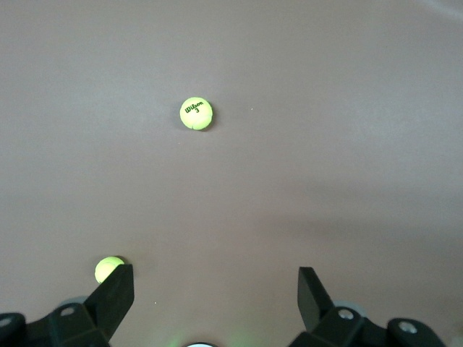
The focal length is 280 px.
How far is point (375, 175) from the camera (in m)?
0.650
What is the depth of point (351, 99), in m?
0.629
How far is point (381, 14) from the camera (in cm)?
60.4
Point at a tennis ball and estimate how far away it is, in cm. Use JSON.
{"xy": [195, 110], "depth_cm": 58.1}
